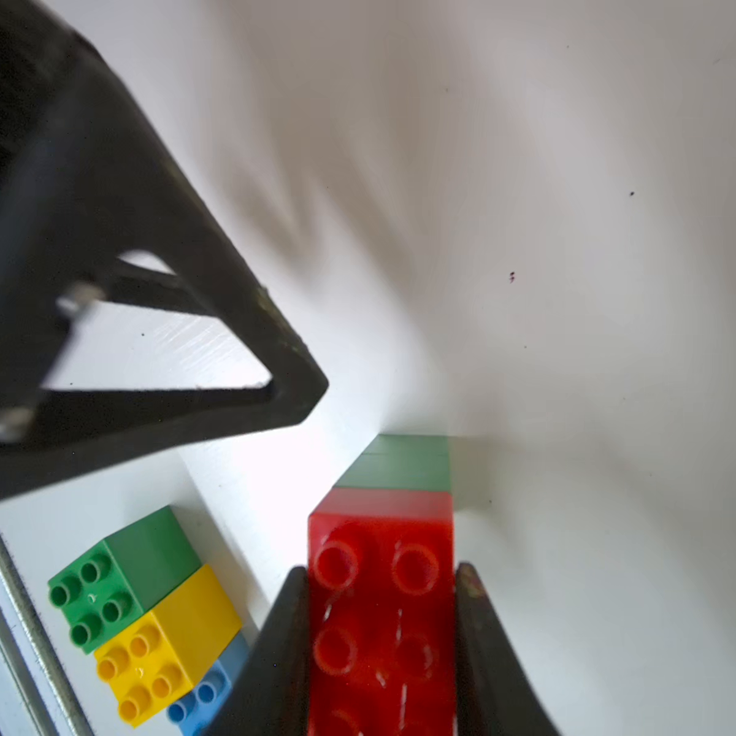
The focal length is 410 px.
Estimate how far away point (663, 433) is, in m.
0.17
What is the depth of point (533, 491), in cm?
17.2
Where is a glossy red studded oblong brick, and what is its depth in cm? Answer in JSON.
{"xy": [379, 535], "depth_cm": 8.7}
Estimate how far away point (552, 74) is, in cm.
17.0
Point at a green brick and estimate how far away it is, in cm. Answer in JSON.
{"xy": [142, 560], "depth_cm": 16.8}
